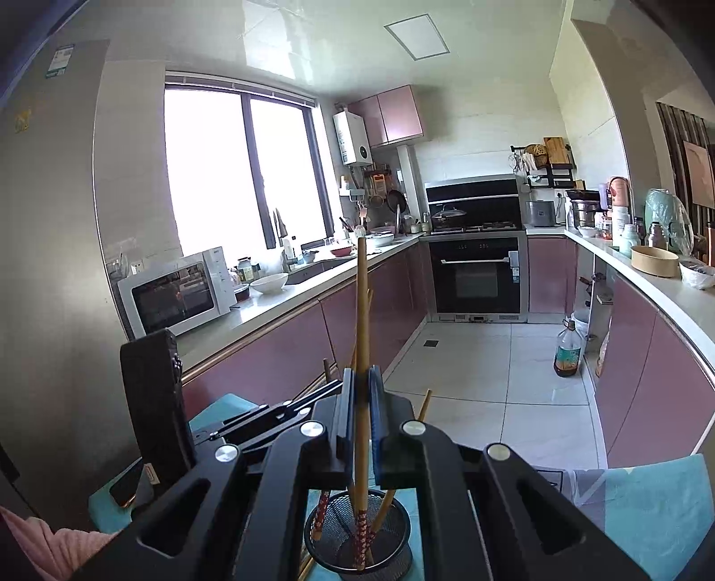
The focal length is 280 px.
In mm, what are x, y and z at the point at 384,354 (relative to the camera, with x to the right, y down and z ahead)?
(171, 287, 1732)

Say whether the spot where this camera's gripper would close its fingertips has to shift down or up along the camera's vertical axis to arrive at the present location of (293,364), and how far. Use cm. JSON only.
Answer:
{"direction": "down", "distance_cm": 17.6}

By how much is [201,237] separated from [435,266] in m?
1.81

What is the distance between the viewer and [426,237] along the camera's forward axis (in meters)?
2.22

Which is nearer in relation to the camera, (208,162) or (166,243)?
(166,243)

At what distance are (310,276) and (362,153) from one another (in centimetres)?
150.2

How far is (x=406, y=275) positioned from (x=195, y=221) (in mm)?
1518

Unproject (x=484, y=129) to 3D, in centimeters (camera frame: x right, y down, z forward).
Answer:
(122.4, -173.4, 203.5)

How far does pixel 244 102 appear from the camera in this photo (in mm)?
1420

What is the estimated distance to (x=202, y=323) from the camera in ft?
2.80

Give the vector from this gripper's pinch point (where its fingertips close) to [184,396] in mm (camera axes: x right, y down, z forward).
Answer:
(-482, 205, 494)

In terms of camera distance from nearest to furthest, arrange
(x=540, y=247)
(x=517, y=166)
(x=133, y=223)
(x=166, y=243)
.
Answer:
(x=133, y=223), (x=166, y=243), (x=540, y=247), (x=517, y=166)

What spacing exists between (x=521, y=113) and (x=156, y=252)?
3.06m

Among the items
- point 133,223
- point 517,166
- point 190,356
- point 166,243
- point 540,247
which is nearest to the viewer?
point 190,356

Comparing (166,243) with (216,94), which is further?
(216,94)

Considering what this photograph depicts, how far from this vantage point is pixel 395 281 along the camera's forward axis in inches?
74.83

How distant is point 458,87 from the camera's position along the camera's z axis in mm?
1942

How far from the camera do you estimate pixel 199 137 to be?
1.20m

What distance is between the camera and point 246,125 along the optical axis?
4.854 ft

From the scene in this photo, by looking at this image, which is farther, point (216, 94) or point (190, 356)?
point (216, 94)

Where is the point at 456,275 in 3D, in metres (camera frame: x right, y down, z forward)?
(0.837, -0.287, 2.214)

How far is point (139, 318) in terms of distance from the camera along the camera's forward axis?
2.220 ft

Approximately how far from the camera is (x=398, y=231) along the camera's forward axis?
2301mm

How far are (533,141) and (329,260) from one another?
2243 millimetres

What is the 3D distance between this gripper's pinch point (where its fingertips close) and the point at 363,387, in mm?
7

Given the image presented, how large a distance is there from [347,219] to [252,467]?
236.9 centimetres

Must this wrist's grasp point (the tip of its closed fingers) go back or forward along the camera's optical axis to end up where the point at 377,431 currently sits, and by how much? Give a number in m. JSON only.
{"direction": "back", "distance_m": 0.047}
